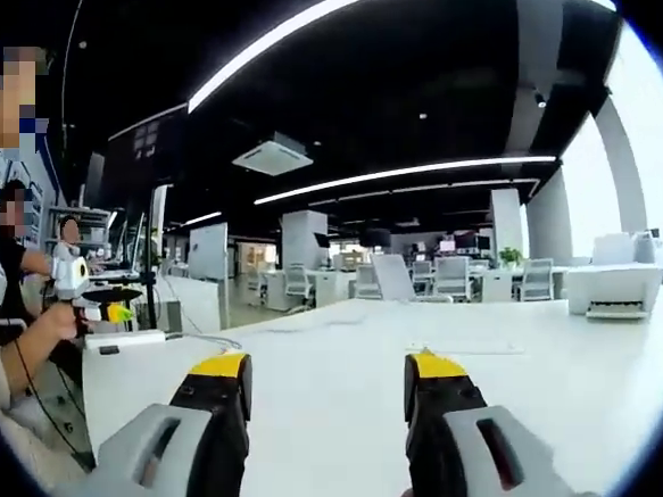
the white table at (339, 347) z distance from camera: 0.52 m.
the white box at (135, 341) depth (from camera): 0.39 m.
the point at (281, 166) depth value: 3.58 m.
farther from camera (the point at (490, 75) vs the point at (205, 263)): The point at (205, 263).
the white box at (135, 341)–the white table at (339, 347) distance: 0.50 m.
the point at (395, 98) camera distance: 2.26 m.
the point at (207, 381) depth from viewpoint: 0.07 m.
